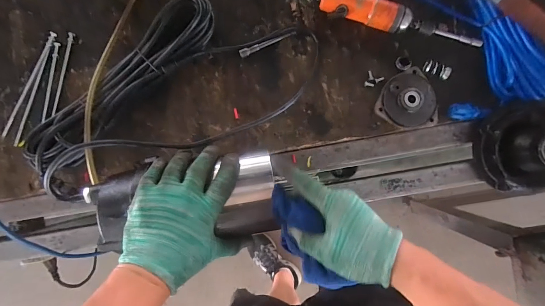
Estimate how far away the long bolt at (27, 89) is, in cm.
50.5
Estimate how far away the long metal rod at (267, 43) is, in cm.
49.0
